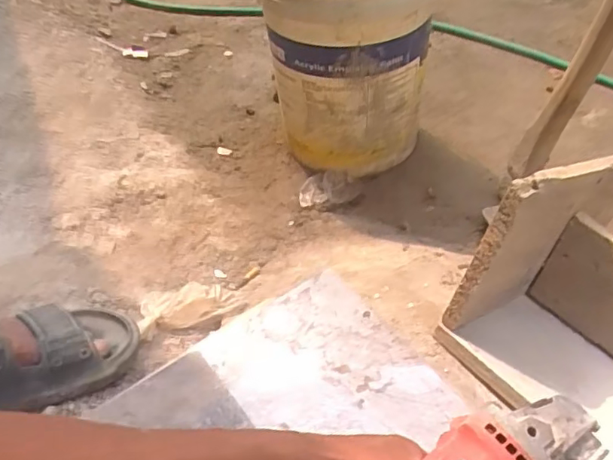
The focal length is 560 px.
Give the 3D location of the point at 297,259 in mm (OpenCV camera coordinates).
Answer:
(-12, 42, 818)

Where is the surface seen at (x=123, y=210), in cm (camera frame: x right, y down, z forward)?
(-28.6, -3.2, 88.2)

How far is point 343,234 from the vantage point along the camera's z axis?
0.893m

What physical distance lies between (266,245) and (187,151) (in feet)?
1.180

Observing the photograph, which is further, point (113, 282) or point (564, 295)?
point (113, 282)

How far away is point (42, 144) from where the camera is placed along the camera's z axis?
3.468 ft

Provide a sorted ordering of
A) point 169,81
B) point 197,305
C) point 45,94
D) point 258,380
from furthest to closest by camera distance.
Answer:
point 169,81, point 45,94, point 197,305, point 258,380

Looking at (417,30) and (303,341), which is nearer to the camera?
(303,341)

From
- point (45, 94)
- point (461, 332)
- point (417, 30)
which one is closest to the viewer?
point (461, 332)

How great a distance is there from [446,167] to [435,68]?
374mm

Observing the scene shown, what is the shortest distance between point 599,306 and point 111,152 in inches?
33.29

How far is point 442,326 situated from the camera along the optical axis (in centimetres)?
59.1

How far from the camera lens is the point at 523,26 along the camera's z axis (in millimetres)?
1467

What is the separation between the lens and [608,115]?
113.4cm

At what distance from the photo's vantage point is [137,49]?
4.826ft

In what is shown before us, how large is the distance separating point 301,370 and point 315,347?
0.087 ft

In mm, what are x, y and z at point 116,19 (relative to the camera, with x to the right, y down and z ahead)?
(-549, -609, 1610)

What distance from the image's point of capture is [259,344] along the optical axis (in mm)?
504

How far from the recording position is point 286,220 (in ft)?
3.085

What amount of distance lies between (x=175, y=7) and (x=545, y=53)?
3.419 ft

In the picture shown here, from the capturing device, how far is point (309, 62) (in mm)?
903

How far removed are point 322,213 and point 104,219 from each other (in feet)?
1.177
